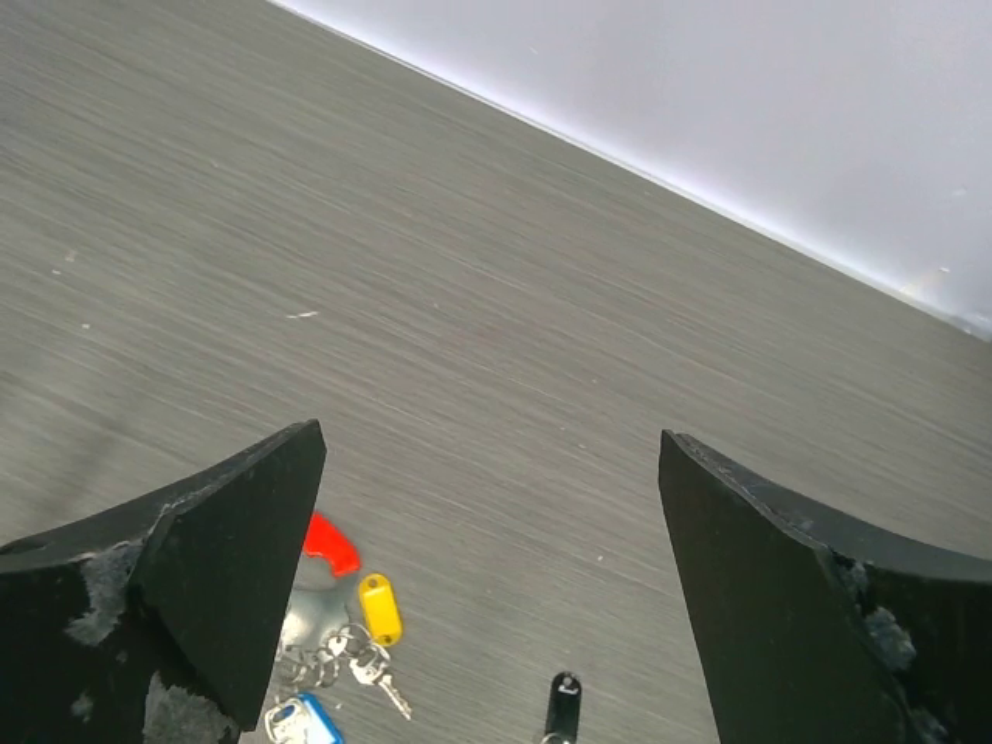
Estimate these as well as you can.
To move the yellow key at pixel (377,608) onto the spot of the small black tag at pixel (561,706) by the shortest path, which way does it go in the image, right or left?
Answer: right
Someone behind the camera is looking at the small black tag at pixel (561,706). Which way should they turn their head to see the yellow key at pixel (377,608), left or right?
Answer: left
